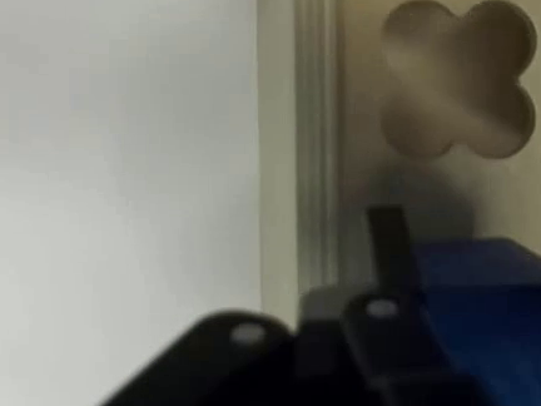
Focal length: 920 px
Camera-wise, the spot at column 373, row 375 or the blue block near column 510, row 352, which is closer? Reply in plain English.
The spot at column 373, row 375 and the blue block near column 510, row 352 differ in depth, and the closer of them is the spot at column 373, row 375.
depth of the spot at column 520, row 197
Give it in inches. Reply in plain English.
The spot at column 520, row 197 appears at a camera distance of 8.8 inches.
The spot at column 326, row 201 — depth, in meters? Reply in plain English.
Seen from the camera, the spot at column 326, row 201 lies at a depth of 0.216 meters.
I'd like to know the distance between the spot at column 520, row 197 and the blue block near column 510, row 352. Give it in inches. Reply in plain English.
The 3D distance between the spot at column 520, row 197 and the blue block near column 510, row 352 comes to 3.1 inches.
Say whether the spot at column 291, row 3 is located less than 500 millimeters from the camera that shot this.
yes
